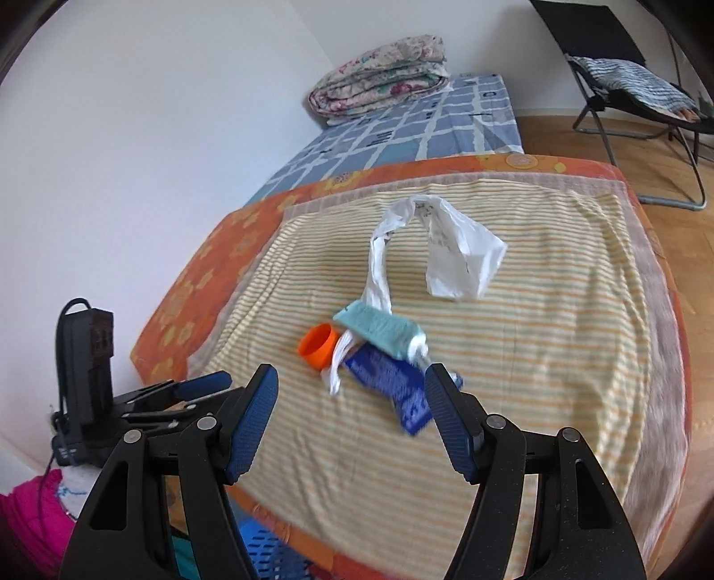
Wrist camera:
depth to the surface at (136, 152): 63 cm
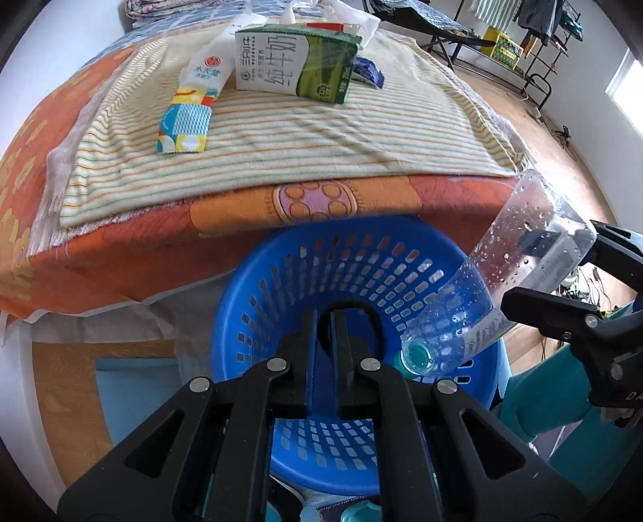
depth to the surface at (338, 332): 9 cm
